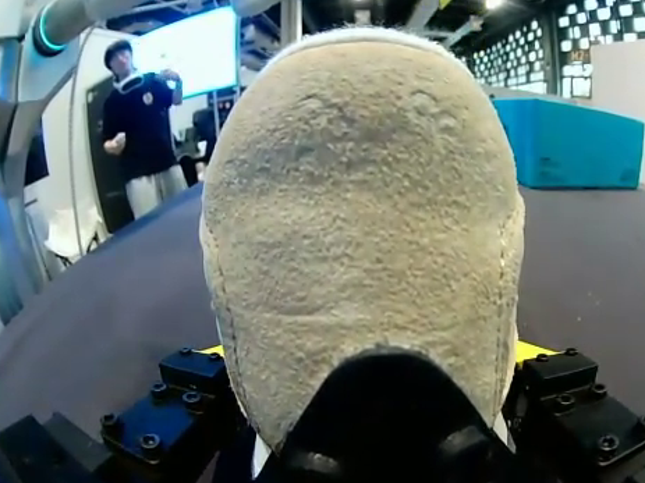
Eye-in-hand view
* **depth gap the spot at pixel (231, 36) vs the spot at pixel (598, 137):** 1361 mm
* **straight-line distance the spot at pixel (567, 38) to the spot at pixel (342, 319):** 7284 mm
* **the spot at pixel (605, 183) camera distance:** 317 mm
